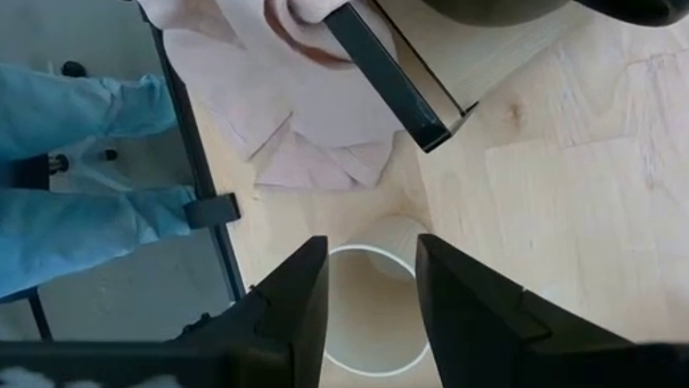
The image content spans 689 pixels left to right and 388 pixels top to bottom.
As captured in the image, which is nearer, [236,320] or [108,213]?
[236,320]

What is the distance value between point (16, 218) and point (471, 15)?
0.79m

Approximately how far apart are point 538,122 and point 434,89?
0.08 metres

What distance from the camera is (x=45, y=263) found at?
2.412 ft

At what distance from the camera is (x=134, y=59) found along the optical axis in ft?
4.40

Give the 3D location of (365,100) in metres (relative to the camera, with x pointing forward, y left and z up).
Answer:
(0.290, -0.014, 0.063)

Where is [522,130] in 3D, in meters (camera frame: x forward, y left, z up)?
(0.299, -0.122, 0.044)

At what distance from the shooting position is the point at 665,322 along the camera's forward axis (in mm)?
301

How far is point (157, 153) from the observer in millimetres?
1356

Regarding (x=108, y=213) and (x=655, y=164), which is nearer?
(x=655, y=164)

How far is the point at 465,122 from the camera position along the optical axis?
30.9 cm

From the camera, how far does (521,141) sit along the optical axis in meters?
0.30

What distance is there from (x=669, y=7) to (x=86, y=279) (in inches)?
78.43

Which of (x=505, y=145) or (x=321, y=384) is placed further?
(x=321, y=384)

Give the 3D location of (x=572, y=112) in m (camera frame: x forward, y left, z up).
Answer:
(0.286, -0.150, 0.054)

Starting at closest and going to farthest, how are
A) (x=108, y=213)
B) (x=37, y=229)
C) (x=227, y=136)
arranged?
(x=227, y=136)
(x=37, y=229)
(x=108, y=213)

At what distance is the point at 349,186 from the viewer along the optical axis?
340mm

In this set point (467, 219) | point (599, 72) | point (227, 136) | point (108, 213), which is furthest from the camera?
point (108, 213)

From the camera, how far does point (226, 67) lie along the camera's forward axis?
0.34m

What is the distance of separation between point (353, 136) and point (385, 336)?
0.14 meters

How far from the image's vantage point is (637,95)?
0.27m

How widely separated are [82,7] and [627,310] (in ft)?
5.42

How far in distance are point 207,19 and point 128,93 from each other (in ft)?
2.92
